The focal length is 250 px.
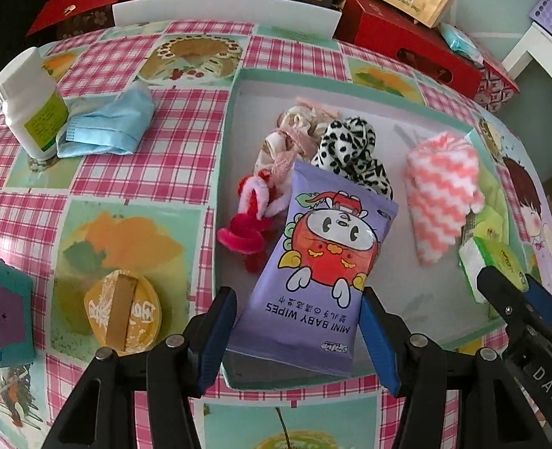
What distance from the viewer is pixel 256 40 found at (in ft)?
0.84

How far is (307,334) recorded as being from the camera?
0.340ft

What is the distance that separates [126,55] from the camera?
22.2 cm

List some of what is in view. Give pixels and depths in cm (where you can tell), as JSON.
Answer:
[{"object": "beige scrunchie", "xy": [291, 130], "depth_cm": 16.4}, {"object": "white tray", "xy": [229, 192], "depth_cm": 16.9}, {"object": "yellow round pack", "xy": [123, 313], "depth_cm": 11.7}, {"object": "blue face mask", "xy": [108, 126], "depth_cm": 15.4}, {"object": "white bottle", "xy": [30, 105]}]

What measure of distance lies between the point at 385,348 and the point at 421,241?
0.411 feet

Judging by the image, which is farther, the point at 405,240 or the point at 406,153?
the point at 406,153

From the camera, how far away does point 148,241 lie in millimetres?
152

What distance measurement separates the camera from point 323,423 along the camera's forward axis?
122 millimetres

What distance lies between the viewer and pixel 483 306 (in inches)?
6.61

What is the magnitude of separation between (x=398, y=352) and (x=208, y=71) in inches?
10.98

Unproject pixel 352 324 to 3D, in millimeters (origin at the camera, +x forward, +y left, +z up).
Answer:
(105, -35, -46)

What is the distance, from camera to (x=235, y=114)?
198 millimetres

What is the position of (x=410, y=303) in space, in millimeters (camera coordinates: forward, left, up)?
(160, -98, -58)

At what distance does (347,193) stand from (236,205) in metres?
0.08

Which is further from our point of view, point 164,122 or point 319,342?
point 164,122

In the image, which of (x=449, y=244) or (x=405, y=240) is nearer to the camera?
(x=449, y=244)

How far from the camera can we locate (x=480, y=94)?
0.45 meters

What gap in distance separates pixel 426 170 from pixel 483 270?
0.09 m
